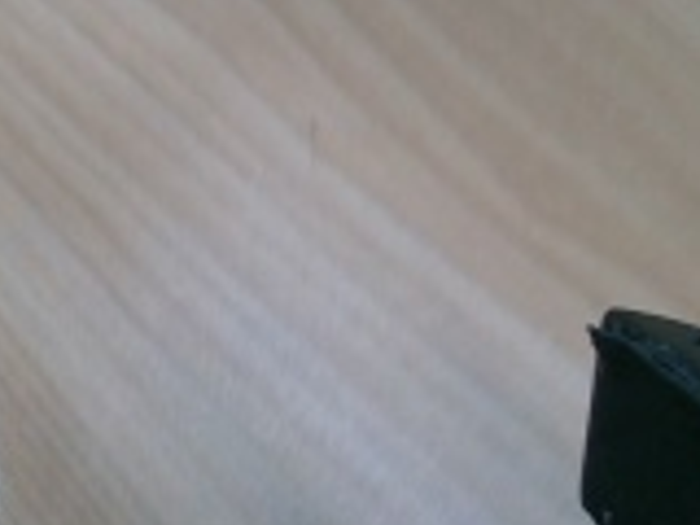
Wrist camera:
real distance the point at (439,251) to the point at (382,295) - 1.4 centimeters
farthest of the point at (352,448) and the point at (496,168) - The point at (496,168)
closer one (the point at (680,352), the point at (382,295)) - The point at (680,352)
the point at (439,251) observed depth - 16.1 centimeters
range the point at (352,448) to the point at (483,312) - 3.3 centimeters
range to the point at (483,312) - 15.8 centimeters
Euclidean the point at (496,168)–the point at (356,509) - 6.7 centimeters
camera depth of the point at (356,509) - 13.7 centimeters
